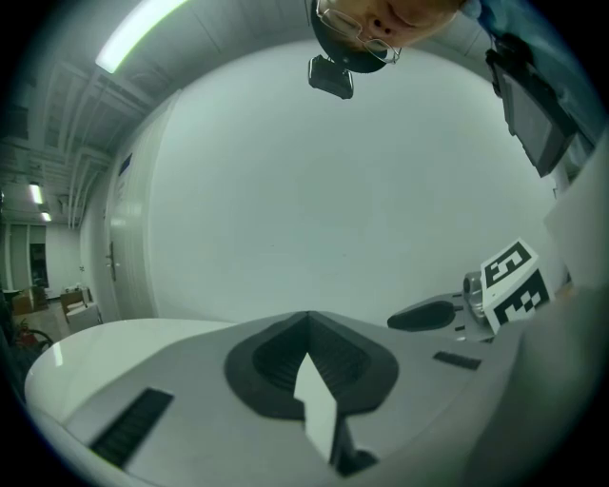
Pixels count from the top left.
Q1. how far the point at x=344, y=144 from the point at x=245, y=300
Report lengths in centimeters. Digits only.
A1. 44.8

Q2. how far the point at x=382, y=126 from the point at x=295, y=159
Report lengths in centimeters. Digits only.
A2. 22.0

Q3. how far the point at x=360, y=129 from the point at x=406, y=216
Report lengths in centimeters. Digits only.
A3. 22.1

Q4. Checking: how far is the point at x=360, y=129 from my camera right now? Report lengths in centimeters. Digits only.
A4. 26.4

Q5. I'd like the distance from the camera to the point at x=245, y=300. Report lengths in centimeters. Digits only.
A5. 34.5

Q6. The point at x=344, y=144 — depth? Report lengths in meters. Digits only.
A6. 0.274

